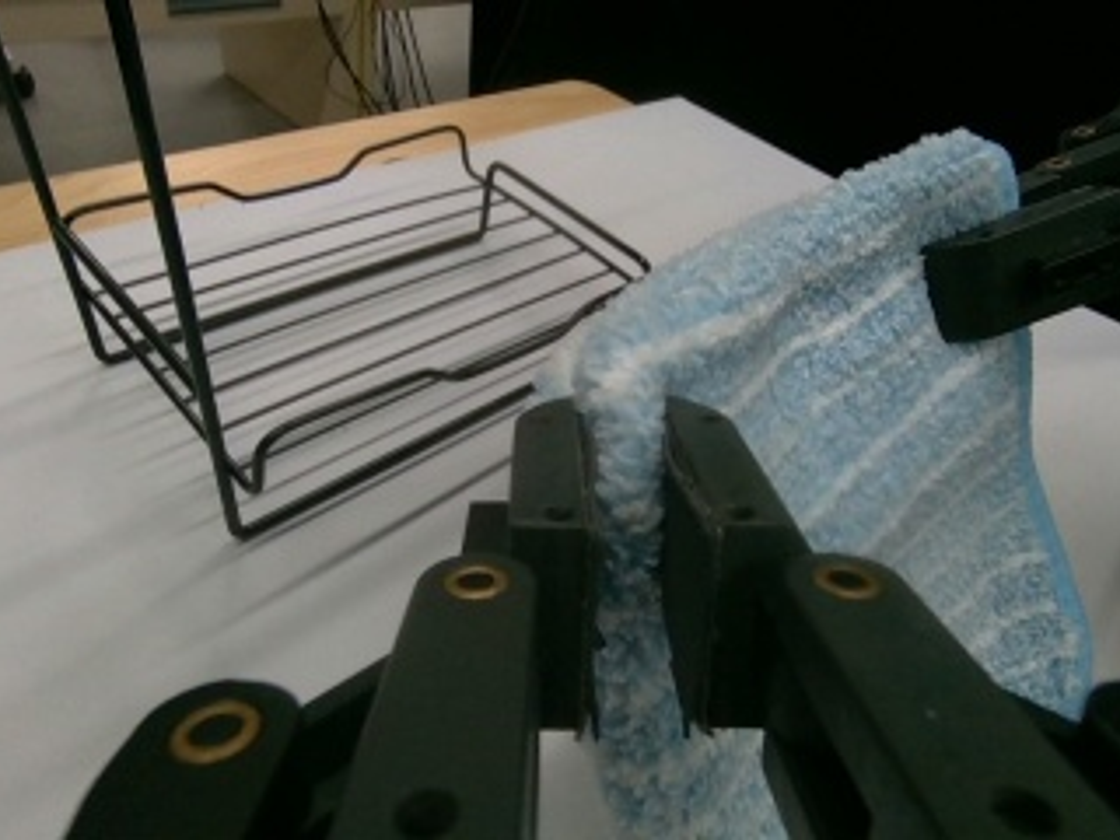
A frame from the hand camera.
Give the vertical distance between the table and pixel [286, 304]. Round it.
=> 0 cm
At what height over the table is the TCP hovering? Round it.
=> 13 cm
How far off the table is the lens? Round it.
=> 21 cm
